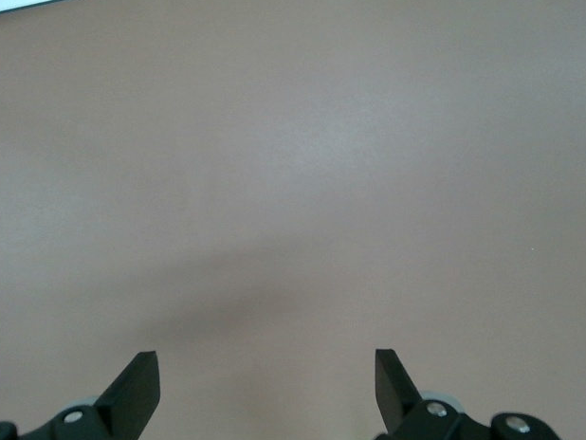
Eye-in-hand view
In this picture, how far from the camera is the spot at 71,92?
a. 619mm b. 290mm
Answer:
a.
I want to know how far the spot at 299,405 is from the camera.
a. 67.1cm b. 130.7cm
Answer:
a.
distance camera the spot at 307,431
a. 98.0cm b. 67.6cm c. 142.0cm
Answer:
b.
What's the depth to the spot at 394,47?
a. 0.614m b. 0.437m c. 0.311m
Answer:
a.
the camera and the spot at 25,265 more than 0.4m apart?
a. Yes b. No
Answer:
a.
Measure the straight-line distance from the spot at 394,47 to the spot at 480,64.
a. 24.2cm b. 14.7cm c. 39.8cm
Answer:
b.
